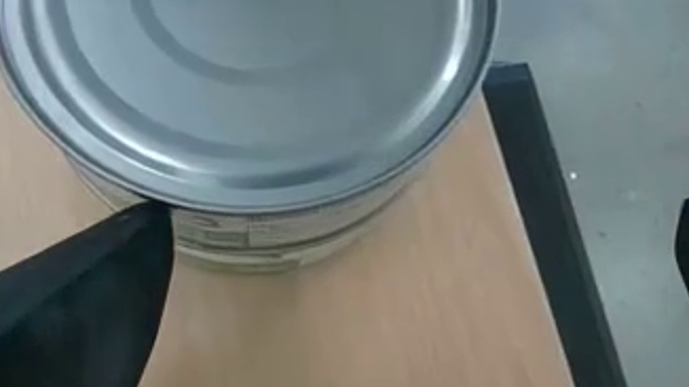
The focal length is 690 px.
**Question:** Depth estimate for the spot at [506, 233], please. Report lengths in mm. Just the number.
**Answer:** 180

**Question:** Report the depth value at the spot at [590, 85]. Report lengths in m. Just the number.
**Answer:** 1.282

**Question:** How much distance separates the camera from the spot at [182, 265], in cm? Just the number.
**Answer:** 16.9

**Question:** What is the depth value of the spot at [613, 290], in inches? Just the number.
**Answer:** 46.0

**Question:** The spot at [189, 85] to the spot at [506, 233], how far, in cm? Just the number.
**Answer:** 9.9

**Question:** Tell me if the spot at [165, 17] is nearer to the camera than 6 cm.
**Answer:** No.

